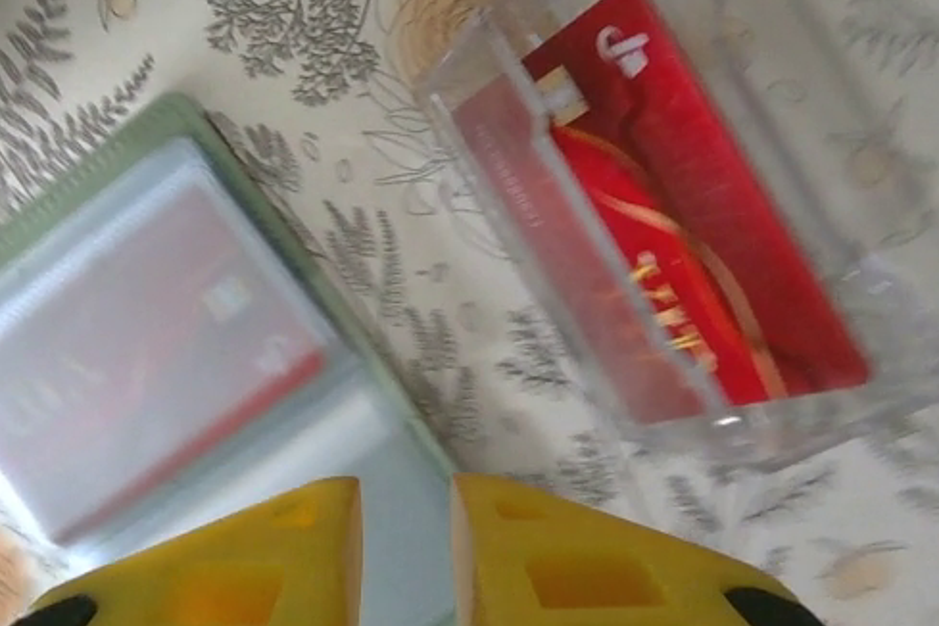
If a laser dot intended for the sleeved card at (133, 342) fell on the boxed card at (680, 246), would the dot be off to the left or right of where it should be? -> right
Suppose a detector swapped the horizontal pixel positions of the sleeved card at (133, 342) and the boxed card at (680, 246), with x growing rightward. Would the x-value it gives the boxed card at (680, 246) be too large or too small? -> too small
